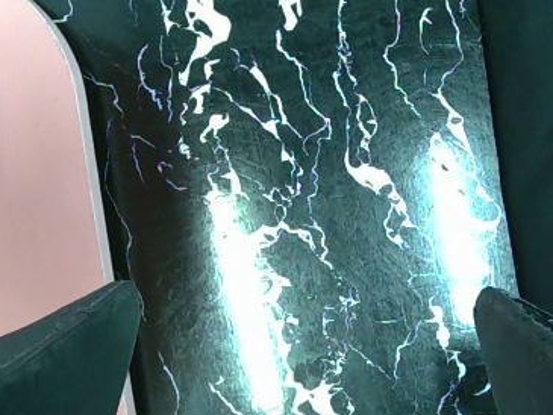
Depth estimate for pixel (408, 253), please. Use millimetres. 375 millimetres
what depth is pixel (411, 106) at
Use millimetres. 368 millimetres
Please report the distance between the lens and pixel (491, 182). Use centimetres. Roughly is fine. 37 centimetres
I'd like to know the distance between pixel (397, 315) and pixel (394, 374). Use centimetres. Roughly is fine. 4 centimetres
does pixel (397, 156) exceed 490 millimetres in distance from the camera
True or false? False
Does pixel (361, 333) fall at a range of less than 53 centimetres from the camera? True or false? True
